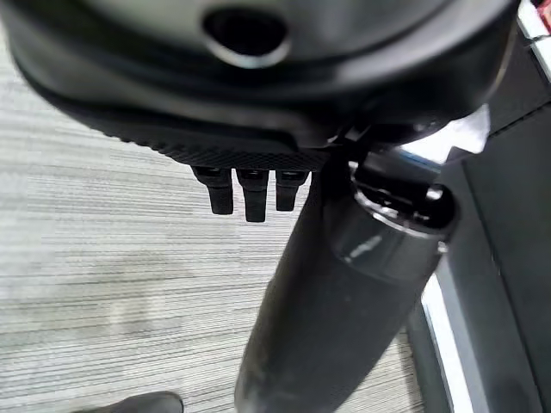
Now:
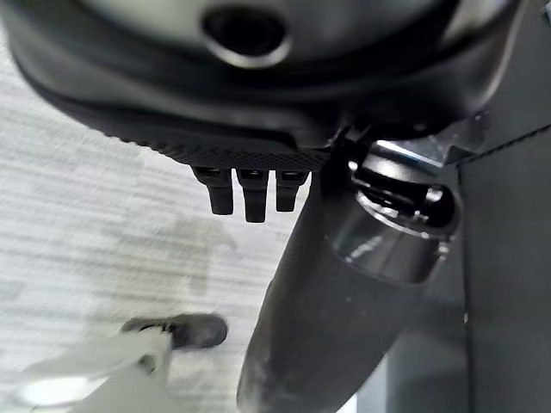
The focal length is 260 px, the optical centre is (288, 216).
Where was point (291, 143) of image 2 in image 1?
on the gripper
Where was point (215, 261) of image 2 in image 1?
hidden
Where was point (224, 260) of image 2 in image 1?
hidden
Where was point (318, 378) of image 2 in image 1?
on the gripper
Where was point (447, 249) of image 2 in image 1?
on the gripper
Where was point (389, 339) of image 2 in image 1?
on the gripper
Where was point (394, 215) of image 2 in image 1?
on the gripper
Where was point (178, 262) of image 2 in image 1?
hidden
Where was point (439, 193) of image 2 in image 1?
on the gripper
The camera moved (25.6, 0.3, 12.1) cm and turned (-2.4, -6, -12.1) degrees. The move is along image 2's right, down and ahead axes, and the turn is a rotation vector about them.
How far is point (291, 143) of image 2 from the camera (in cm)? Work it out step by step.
Match in image 1: it moves with the camera, so can't triangulate
Depth by eye ~ 6.3 cm
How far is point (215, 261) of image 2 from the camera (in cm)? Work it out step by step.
Match in image 1: hidden, so can't triangulate
Depth by eye ~ 56.9 cm
